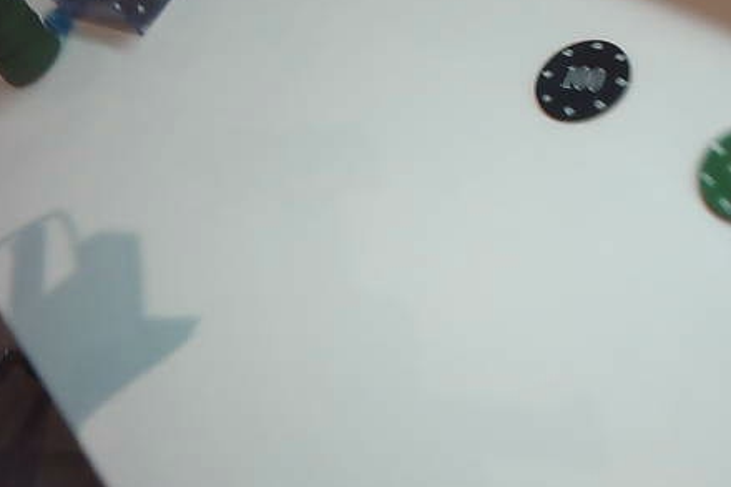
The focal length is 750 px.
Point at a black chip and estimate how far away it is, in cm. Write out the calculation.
Position in the image: (583, 80)
Edge pixels: (539, 102), (626, 58)
Apparent size = √((626 - 539)² + (102 - 58)²) = 97 px
Physical size ≈ 3.9 cm
Depth = focal length · physical size / apparent size = 750 · 3.9 / 97 = 30.2 cm
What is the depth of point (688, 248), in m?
0.26
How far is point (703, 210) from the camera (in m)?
0.26
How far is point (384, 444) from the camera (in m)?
0.26
